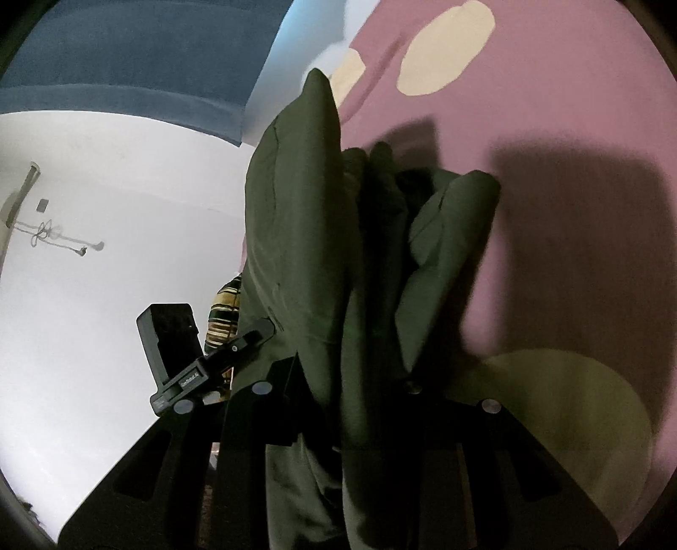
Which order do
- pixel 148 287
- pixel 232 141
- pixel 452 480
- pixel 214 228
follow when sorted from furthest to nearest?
pixel 214 228 → pixel 148 287 → pixel 232 141 → pixel 452 480

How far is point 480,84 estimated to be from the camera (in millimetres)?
80

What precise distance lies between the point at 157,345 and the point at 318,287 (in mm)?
239

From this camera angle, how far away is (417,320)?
9.3 cm

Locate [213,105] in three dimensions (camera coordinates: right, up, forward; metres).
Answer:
(-0.310, 0.412, 0.490)

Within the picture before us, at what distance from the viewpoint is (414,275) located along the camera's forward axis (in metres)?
0.100

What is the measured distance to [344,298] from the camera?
87mm

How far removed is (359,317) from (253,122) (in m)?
0.805

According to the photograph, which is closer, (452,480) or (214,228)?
(452,480)

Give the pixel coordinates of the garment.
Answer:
(296, 233)

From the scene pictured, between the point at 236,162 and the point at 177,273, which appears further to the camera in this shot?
the point at 177,273

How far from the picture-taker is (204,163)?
864mm

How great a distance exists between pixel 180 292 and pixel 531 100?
131.6 centimetres

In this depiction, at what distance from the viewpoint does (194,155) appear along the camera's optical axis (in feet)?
2.682

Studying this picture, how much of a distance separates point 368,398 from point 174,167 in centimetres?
117.3

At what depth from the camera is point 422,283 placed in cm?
9.5

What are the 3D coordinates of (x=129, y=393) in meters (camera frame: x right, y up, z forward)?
(-0.968, -0.556, 0.814)

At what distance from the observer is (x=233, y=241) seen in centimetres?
128.2
